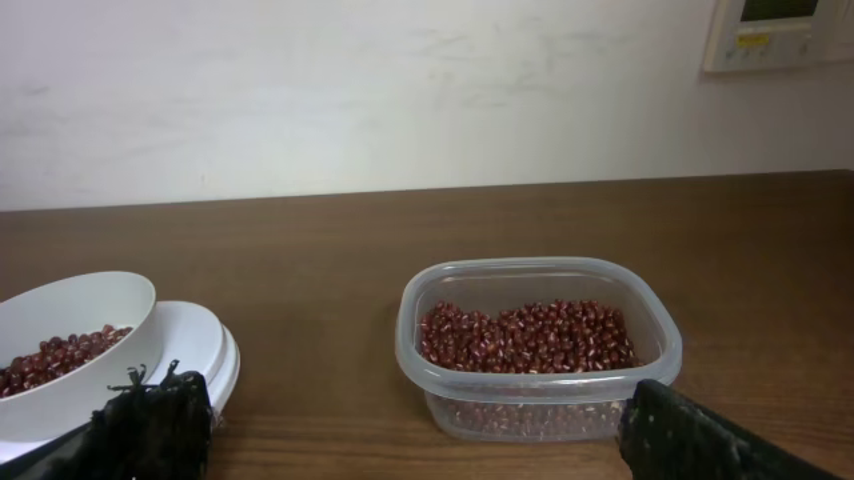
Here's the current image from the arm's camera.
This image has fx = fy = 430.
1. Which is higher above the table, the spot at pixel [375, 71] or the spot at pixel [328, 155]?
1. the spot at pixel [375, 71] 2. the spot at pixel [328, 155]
1
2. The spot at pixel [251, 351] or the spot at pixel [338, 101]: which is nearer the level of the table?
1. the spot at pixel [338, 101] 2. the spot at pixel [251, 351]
2
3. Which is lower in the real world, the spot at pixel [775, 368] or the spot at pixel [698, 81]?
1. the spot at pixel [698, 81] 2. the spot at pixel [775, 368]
2
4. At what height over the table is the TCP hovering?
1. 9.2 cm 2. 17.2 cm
2
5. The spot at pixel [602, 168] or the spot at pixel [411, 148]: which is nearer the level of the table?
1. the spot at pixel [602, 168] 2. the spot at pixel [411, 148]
1
